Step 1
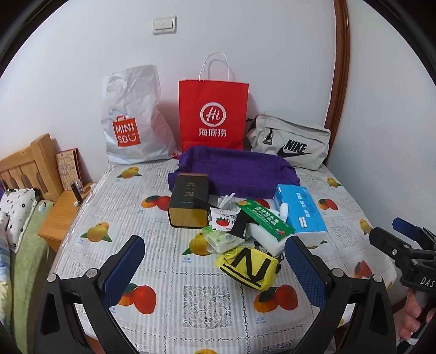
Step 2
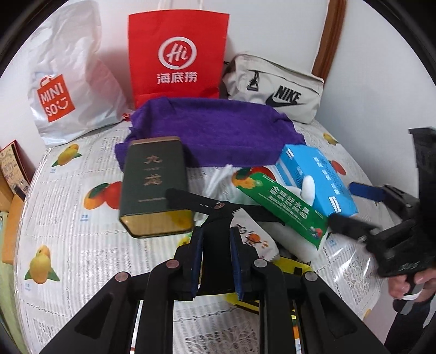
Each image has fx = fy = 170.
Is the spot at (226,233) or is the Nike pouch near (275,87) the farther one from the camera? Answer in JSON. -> {"answer": "Nike pouch near (275,87)"}
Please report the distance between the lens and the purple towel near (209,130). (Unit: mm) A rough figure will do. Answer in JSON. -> {"answer_mm": 343}
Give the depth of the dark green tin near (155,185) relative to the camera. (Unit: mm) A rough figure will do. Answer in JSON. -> {"answer_mm": 168}
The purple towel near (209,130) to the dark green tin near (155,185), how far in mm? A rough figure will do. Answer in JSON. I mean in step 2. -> {"answer_mm": 219}
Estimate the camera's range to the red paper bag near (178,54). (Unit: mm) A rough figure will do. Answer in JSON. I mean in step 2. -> {"answer_mm": 280}
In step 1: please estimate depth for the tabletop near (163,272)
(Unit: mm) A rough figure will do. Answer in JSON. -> {"answer_mm": 263}
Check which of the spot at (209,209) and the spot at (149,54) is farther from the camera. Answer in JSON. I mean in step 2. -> {"answer": "spot at (149,54)"}
